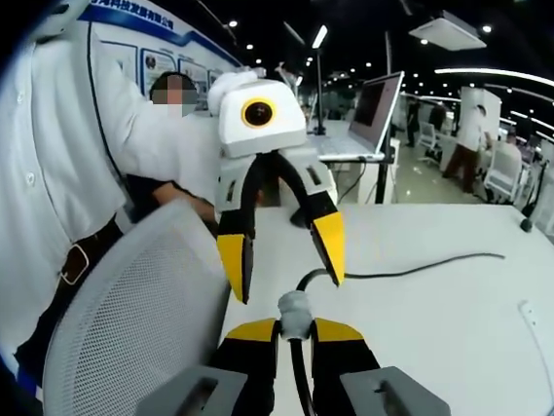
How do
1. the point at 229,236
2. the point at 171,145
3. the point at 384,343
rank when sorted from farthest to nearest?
the point at 171,145
the point at 384,343
the point at 229,236

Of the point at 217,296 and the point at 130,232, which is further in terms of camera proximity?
the point at 217,296

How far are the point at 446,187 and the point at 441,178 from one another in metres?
0.409

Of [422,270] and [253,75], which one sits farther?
[422,270]

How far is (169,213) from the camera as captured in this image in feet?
0.944

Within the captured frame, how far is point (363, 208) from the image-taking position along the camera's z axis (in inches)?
21.35

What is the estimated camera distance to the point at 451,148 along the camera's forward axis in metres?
2.519

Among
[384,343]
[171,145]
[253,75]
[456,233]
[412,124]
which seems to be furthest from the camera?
[412,124]

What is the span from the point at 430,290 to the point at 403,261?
0.286 feet

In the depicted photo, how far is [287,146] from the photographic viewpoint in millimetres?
187

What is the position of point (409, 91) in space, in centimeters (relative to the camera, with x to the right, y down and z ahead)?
(324.8, -301.6, 379.3)

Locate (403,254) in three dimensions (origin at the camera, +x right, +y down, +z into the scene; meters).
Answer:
(0.259, 0.093, 0.359)

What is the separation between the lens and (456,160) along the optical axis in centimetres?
235.9

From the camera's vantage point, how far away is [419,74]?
3.396 meters

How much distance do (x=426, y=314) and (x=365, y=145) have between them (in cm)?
47.4

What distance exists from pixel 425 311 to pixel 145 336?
40.5 cm

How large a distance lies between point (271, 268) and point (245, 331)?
28.5 cm

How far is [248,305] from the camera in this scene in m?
0.295

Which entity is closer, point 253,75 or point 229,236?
point 229,236

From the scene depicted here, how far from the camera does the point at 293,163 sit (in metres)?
0.177

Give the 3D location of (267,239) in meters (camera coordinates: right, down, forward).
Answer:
(-0.021, 0.068, 0.446)

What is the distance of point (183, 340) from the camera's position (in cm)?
21.8

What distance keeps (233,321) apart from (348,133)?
752mm
